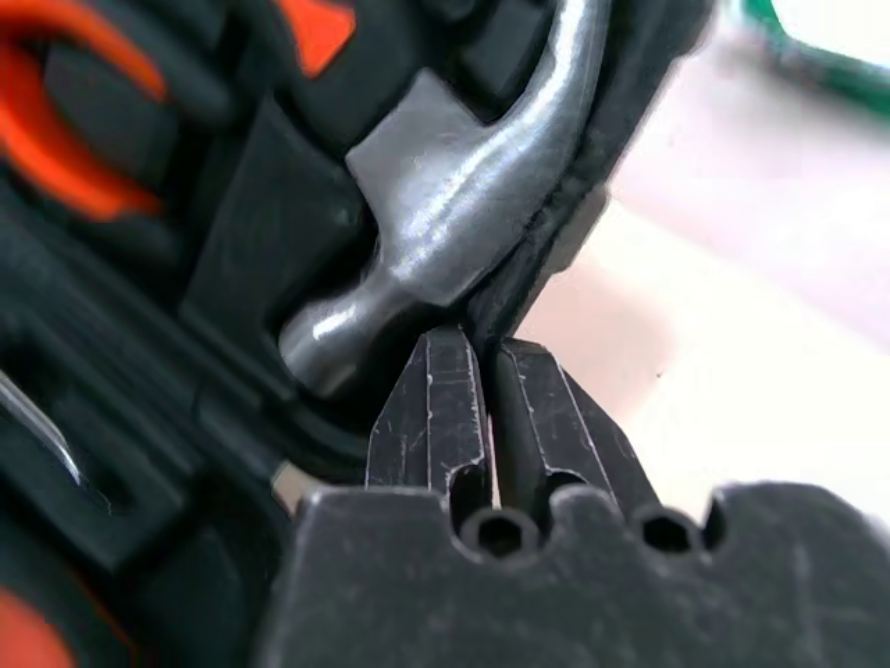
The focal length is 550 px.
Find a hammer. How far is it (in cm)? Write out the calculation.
Location: (473, 196)
Endpoints: (379, 123), (514, 244)
Size in the image = sqrt((514 - 379)^2 + (244 - 123)^2) = 181 px
Physical size ≈ 3.4 cm
Depth = focal length * physical size / size in the image = 550 * 3.4 / 181 = 10.3 cm
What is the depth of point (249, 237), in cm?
11.6
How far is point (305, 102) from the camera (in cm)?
10.6
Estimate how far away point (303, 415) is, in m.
0.12
